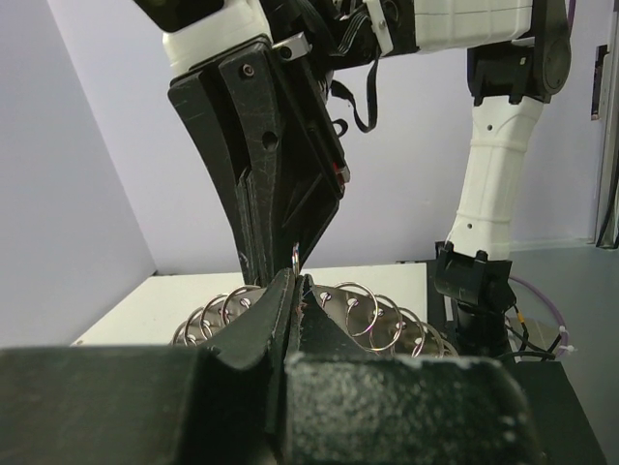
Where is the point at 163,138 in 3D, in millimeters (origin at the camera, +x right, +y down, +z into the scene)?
(-329, -226, 868)

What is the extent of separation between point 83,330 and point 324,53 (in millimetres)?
823

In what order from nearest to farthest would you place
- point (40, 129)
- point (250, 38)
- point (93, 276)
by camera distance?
point (250, 38) < point (40, 129) < point (93, 276)

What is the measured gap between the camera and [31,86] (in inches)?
29.18

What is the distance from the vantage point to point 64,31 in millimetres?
813

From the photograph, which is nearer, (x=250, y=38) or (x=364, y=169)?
(x=250, y=38)

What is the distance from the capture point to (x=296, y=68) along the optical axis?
19.1cm

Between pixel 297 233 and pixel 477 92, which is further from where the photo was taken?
pixel 477 92

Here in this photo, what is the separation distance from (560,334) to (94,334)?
2.750ft

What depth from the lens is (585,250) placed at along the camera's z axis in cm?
69.5

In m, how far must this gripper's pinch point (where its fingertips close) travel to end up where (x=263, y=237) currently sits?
0.05

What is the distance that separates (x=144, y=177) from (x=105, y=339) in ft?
1.28

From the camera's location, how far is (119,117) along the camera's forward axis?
87.5 centimetres

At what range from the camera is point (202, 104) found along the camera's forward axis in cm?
18.8

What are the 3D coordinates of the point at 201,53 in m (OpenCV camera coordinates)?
(-0.053, -0.091, 0.189)

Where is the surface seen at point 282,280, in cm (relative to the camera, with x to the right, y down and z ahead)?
(-0.8, 1.5, 13.2)

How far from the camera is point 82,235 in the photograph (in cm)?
83.2

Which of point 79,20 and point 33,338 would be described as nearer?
point 33,338

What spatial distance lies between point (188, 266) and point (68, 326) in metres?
0.32

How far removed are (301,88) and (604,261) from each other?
0.70 m

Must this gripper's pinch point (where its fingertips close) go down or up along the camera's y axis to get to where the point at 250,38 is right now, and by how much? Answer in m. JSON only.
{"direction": "up", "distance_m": 0.113}

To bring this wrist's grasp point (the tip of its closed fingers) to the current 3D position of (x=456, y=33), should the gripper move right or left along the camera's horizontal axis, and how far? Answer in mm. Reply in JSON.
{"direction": "right", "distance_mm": 144}

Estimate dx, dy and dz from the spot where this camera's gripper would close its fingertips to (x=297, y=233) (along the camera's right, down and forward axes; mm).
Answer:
(-1, -19, 59)

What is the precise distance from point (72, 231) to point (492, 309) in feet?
2.67

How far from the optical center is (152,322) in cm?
78.0

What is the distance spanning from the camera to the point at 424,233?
812mm

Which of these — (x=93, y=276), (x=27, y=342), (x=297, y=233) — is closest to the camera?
(x=297, y=233)
